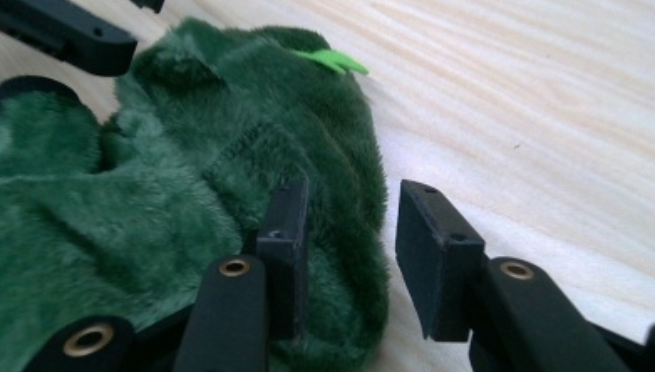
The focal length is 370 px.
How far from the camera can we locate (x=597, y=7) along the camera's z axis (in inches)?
6.76

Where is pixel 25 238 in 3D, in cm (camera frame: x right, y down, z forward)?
(-8.2, 1.4, 9.6)

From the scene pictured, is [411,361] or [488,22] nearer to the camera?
[411,361]

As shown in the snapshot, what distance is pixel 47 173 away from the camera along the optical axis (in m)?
0.12

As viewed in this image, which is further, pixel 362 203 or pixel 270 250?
pixel 362 203

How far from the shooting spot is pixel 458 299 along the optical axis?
7.3cm

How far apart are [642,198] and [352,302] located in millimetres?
111

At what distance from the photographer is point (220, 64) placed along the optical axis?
112 mm

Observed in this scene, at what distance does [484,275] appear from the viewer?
69 millimetres

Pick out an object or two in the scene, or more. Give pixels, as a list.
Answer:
- bright green tag (332, 61)

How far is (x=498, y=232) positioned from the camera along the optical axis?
0.13 meters

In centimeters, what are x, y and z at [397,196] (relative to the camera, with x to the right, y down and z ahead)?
(2.7, 0.4, 14.2)

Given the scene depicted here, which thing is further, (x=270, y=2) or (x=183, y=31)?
(x=270, y=2)

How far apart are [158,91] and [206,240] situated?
70mm

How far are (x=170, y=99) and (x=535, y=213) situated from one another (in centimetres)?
14.0

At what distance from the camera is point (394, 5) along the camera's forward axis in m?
0.19

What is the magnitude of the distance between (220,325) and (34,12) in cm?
12.4

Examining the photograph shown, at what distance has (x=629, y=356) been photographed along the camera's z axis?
0.193 feet
